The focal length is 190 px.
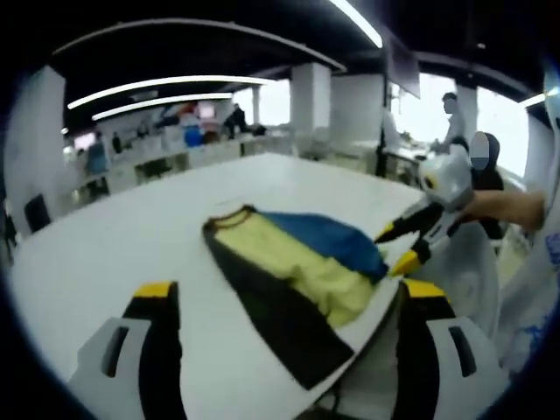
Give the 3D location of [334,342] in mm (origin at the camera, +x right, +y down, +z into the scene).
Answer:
(68, 195, 204)

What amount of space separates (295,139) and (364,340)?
9.577ft

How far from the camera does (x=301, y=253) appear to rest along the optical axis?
39.0cm

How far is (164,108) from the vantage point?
18.216 ft

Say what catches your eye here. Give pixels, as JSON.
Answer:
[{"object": "white bench", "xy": [105, 244]}]

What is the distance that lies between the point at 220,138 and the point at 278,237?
2553 mm

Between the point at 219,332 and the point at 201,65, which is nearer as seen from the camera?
the point at 219,332

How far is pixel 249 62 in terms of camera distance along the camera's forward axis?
3.880 meters

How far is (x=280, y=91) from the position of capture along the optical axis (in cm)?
558.8

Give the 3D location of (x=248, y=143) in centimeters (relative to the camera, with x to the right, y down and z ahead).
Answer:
(-63.4, -99.7, 291.2)

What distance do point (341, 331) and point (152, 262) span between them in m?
0.411

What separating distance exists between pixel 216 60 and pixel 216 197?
4806mm

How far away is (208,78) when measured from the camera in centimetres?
410.8

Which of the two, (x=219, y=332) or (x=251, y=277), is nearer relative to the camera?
(x=219, y=332)

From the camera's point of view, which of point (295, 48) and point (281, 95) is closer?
point (295, 48)

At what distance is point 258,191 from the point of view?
73.1cm

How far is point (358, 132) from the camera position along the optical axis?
4.803 metres

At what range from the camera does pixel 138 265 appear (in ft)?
1.039
